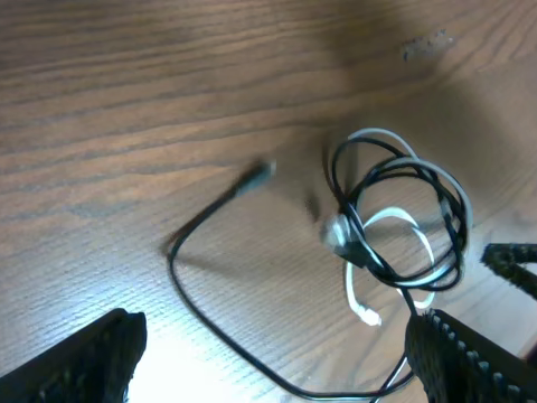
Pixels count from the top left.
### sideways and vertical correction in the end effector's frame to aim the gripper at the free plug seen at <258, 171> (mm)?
15 mm to the left, then 28 mm down

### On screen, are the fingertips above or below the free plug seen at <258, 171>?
Below

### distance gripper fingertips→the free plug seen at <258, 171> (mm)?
Around 188 mm

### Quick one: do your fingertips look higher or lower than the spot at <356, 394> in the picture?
Higher

